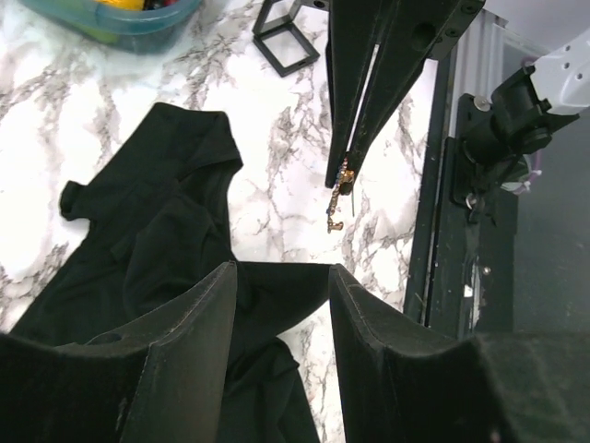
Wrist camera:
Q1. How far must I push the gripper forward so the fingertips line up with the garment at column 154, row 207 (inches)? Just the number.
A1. 6

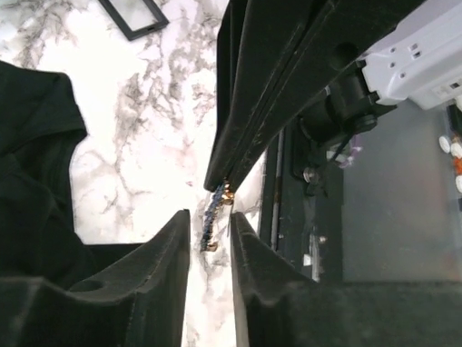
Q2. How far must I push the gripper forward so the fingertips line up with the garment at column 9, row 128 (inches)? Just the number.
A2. 6

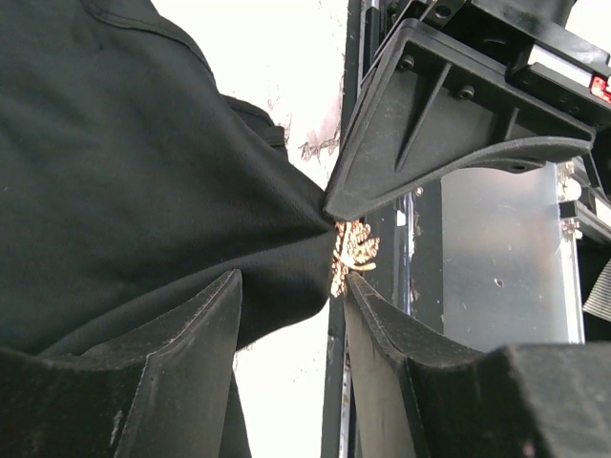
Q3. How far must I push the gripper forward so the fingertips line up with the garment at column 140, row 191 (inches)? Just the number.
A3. 3

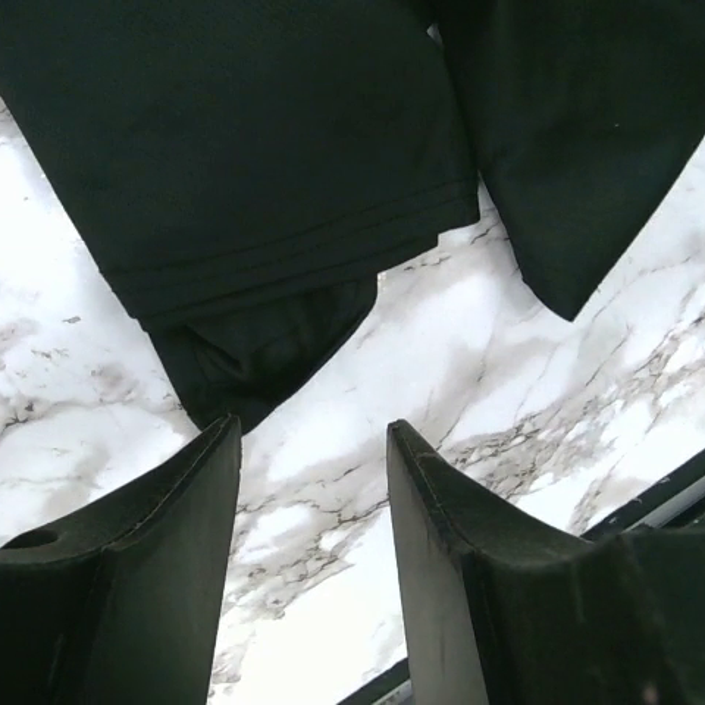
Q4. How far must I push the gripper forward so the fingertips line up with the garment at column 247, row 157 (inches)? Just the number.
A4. 4

